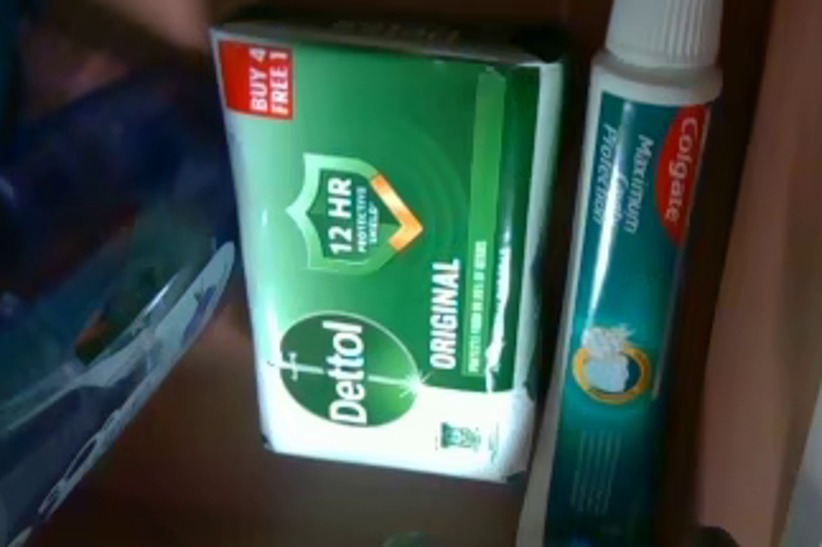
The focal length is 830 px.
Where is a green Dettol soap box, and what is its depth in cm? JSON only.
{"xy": [393, 120], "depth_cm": 13.1}
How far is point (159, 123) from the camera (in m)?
0.15
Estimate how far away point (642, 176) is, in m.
0.14
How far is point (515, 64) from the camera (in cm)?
12.6
